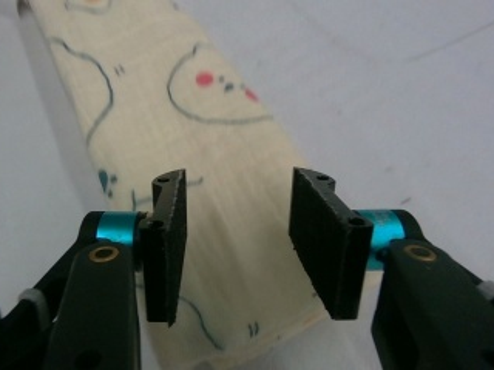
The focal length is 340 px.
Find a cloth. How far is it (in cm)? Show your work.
Position in the image: (172, 113)
Opposite edges: (104, 193), (280, 129)
Span in pixels = sqrt((280 - 104)^2 + (193 - 129)^2) = 187 px
Real span: about 7.4 cm
Depth = focal length * real span / span in pixels = 340 * 7.4 / 187 = 13.5 cm
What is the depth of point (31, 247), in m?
0.136
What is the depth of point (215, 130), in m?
0.134
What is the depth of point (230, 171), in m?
0.117
